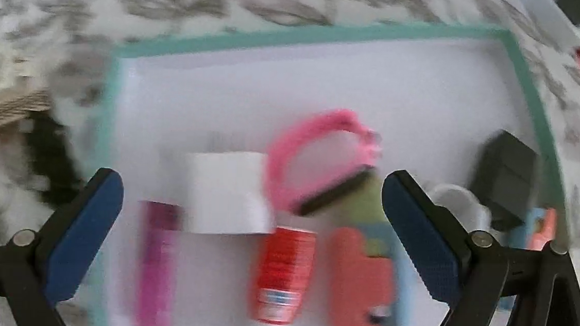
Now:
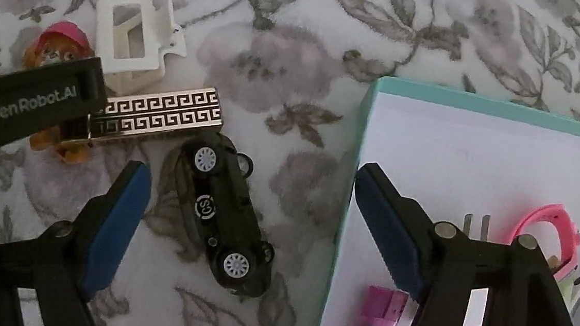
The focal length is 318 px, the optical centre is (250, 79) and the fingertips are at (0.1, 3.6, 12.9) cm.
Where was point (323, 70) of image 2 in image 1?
[109, 58]
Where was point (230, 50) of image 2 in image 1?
[56, 62]
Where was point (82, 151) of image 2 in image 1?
out of view
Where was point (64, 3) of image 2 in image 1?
out of view
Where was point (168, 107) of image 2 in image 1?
[7, 108]
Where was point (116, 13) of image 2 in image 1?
out of view
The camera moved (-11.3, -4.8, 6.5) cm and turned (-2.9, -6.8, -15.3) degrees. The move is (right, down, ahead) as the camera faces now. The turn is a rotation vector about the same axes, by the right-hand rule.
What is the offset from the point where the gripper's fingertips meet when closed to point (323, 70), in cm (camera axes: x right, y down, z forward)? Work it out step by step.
In image 1: (109, 58)
Lens distortion: too large to triangulate
Depth ≈ 17.3 cm
Right of the camera = (x - centre x) * depth / focal length = (323 - 250) * 17.3 / 318 = 4.0 cm
Down from the camera = (y - centre y) * depth / focal length = (70 - 79) * 17.3 / 318 = -0.5 cm
Offset = (right, down, depth) - fingertips = (4.0, -0.5, 17.3) - (0.1, 3.6, 12.9) = (3.9, -4.1, 4.4) cm
Between the fingers? no
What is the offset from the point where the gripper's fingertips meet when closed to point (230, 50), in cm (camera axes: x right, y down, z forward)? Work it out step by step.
In image 1: (56, 62)
Lens distortion: too large to triangulate
Depth ≈ 18.1 cm
Right of the camera = (x - centre x) * depth / focal length = (230 - 250) * 18.1 / 318 = -1.1 cm
Down from the camera = (y - centre y) * depth / focal length = (50 - 79) * 18.1 / 318 = -1.7 cm
Offset = (right, down, depth) - fingertips = (-1.1, -1.7, 18.1) - (0.1, 3.6, 12.9) = (-1.2, -5.3, 5.2) cm
Between the fingers? no
